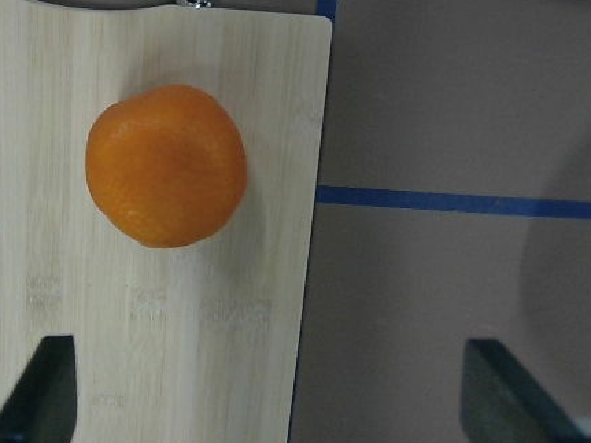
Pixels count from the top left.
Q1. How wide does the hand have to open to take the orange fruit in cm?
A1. 6.4 centimeters

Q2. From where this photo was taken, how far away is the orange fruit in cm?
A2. 23.8 centimeters

